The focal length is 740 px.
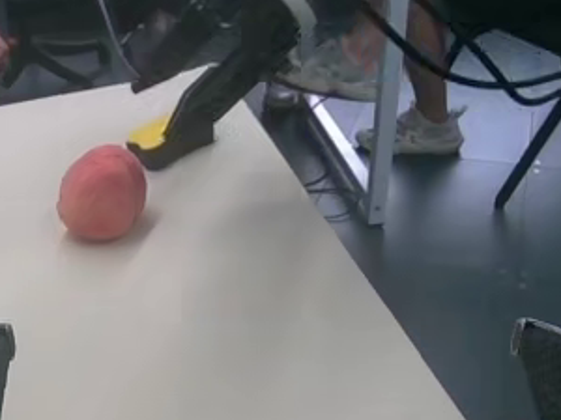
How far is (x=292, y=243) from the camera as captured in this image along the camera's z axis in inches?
20.39

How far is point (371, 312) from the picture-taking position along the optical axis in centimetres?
45.3

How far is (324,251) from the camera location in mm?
510

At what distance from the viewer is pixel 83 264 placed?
0.506m

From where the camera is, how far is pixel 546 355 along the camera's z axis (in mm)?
101

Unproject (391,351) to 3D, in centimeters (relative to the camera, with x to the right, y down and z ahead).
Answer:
(6.2, 8.1, 42.4)

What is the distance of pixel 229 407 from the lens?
0.390 m

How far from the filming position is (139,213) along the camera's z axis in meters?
0.532

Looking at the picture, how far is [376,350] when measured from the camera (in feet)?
1.398

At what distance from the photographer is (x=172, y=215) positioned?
1.813 ft

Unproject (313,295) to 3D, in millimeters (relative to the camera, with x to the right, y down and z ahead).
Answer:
(19, 54, 469)
